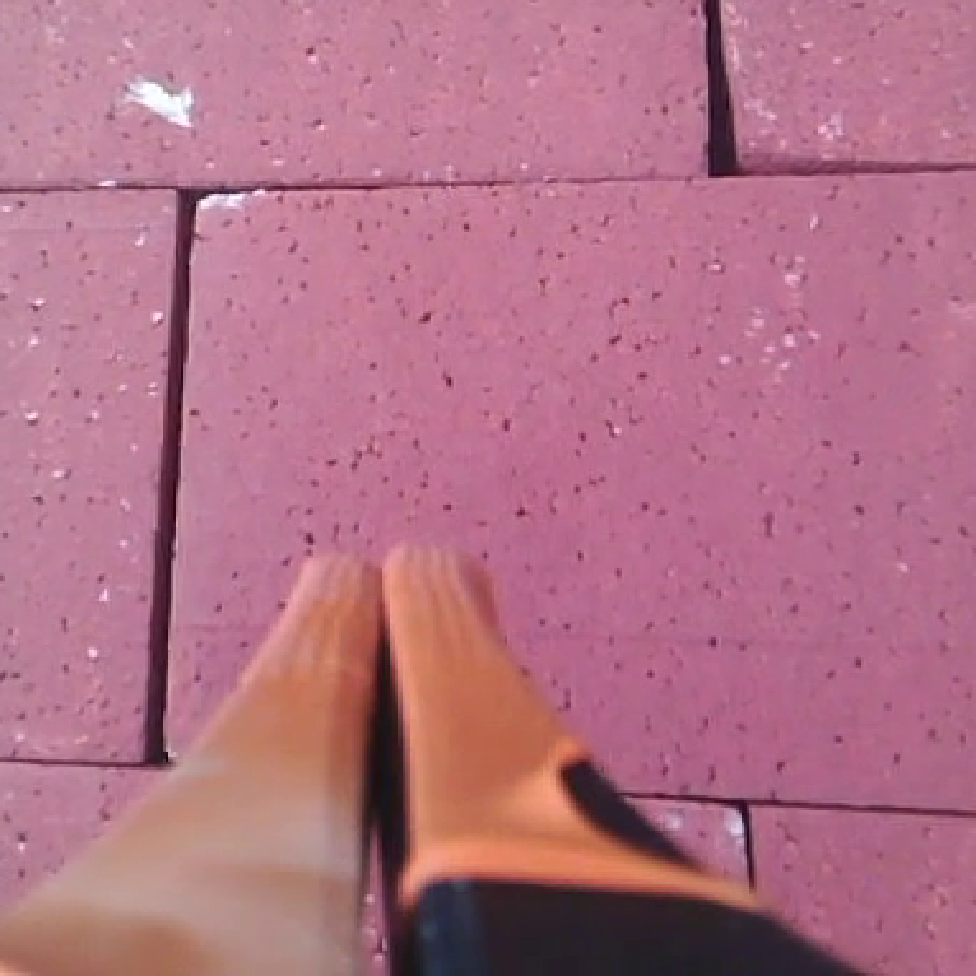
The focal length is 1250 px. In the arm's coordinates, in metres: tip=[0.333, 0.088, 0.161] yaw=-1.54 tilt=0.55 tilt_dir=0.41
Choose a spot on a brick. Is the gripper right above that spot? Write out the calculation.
Brick: at (824, 467)
Where the gripper would land: (520, 575)
Error right in the image ~ 0.057 m
Error up in the image ~ 0.022 m
Image right, in the arm's axes = (cos(yaw), sin(yaw)) = (cos(-1.54), sin(-1.54)) = (0.031, -1.000)
Image up, in the arm's axes = (-sin(yaw), cos(yaw)) = (1.000, 0.031)
Move = error right * image right + error up * image up = 0.057 * (0.031, -1.000) + 0.022 * (1.000, 0.031) = (0.024, -0.056) m
Target = tip + move = (0.333, 0.088) + (0.024, -0.056) = (0.357, 0.032) m
Length of the move = sqrt(0.024**2 + (-0.056)**2) = 0.061 m
Lined up (within 0.02 m)? 0.061 >= 0.02, so no
